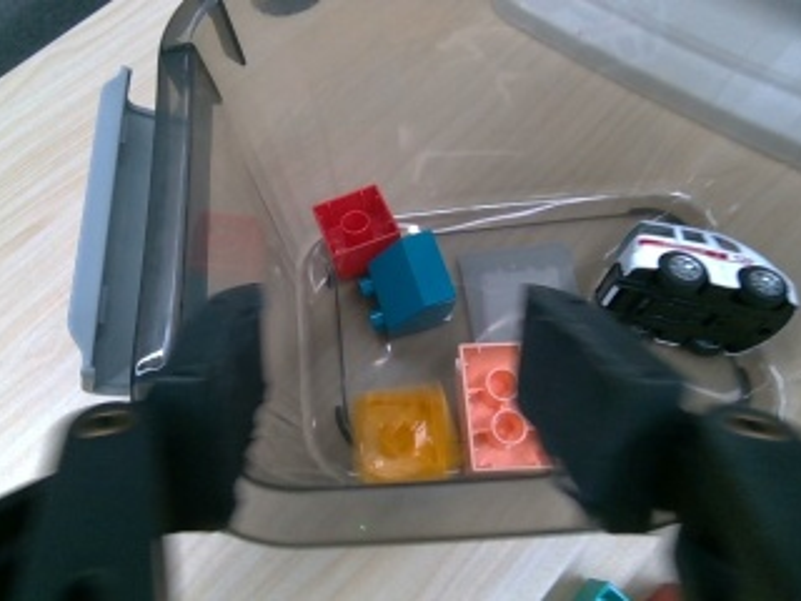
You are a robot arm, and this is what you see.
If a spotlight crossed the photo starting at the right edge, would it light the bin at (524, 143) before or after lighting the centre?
before

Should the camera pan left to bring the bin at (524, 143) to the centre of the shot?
no

